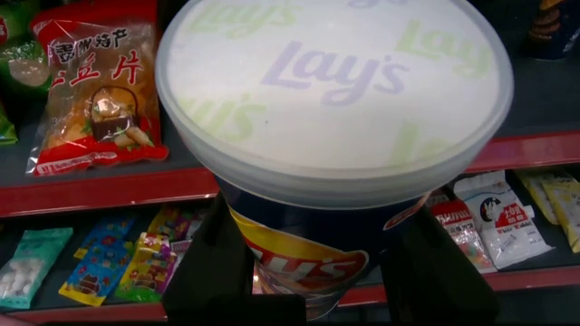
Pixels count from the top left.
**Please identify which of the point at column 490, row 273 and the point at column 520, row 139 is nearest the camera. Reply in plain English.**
The nearer to the camera, of the point at column 490, row 273 and the point at column 520, row 139, is the point at column 520, row 139.

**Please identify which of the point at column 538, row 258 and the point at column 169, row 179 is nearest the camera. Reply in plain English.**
The nearer to the camera, of the point at column 538, row 258 and the point at column 169, row 179, is the point at column 169, row 179.

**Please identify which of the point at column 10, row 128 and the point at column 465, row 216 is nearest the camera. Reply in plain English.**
The nearer to the camera, of the point at column 10, row 128 and the point at column 465, row 216, is the point at column 10, row 128.

